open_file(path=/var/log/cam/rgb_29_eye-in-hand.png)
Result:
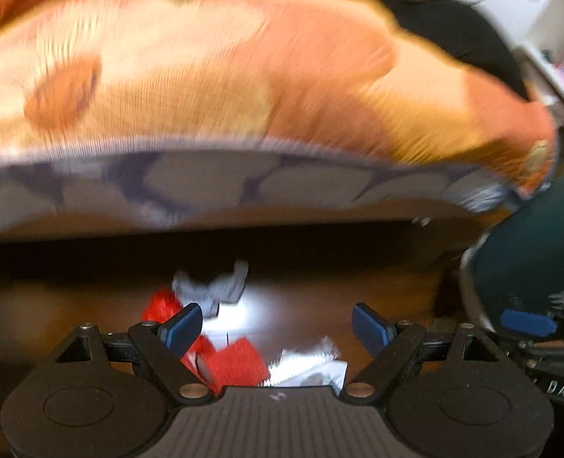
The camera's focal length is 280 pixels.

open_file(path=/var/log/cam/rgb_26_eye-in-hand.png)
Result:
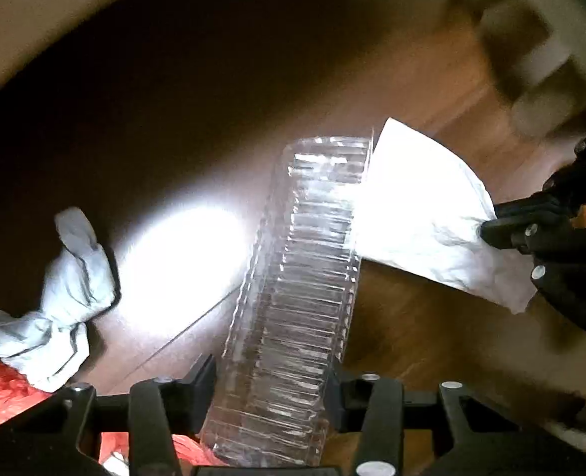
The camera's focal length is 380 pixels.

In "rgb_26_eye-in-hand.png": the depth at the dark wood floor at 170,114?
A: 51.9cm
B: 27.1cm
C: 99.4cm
B

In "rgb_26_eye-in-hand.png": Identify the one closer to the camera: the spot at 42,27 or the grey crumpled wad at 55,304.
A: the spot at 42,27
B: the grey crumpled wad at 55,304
A

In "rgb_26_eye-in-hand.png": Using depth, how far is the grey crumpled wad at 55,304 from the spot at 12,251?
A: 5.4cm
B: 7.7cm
B

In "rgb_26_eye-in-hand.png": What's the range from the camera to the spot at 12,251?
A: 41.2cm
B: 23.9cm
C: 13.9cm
B

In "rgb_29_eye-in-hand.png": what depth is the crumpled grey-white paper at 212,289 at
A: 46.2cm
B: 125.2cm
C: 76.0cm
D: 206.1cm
A

